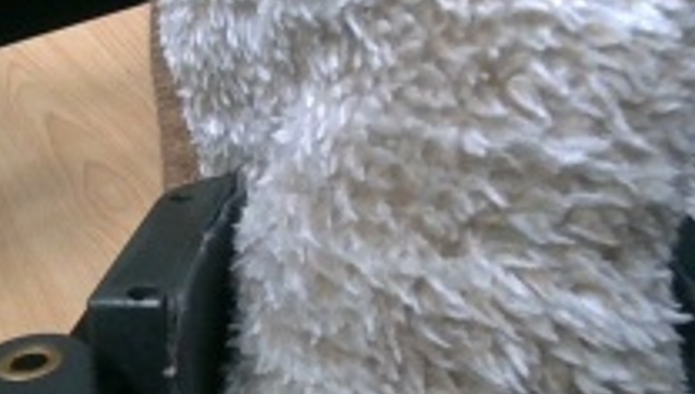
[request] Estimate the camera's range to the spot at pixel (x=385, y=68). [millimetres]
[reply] Roughly 73 millimetres.
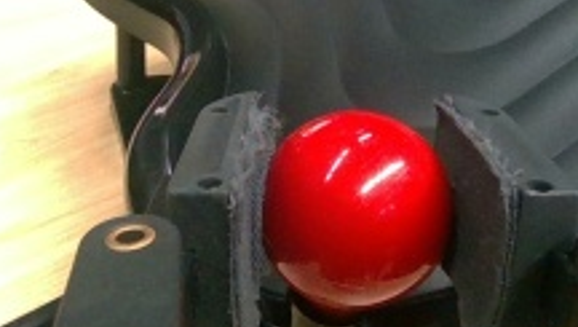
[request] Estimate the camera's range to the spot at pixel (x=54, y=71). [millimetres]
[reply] Roughly 372 millimetres.
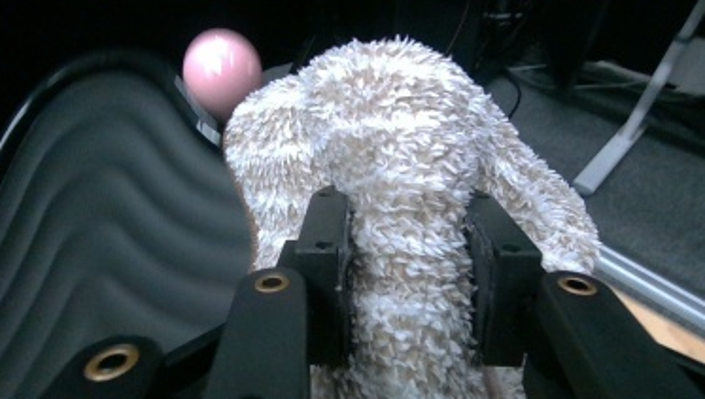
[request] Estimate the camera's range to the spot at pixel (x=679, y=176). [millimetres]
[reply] Roughly 1335 millimetres.
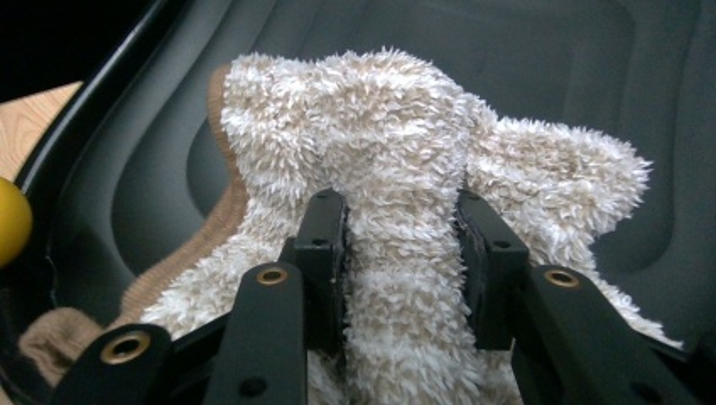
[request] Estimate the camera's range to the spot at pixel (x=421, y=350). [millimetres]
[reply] Roughly 85 millimetres.
